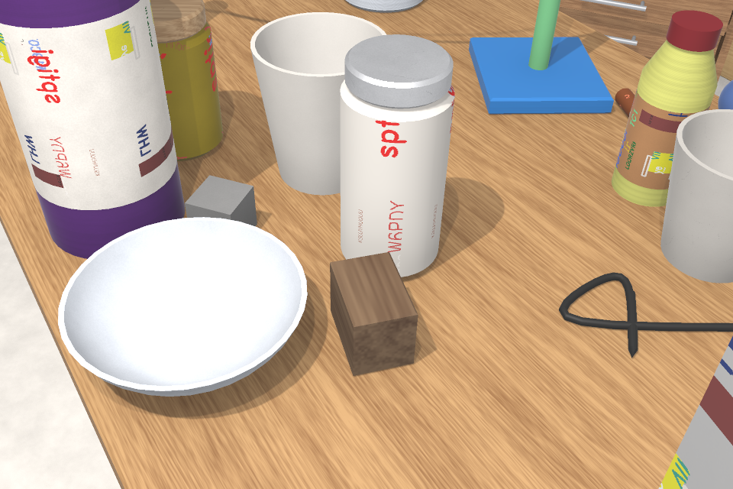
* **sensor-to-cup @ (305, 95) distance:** 479 millimeters
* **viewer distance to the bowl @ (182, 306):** 454 millimeters
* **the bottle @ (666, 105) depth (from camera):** 491 millimeters
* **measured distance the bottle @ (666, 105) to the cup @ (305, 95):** 227 millimeters
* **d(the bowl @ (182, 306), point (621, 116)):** 385 millimeters
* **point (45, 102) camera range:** 414 millimeters
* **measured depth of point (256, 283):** 459 millimeters
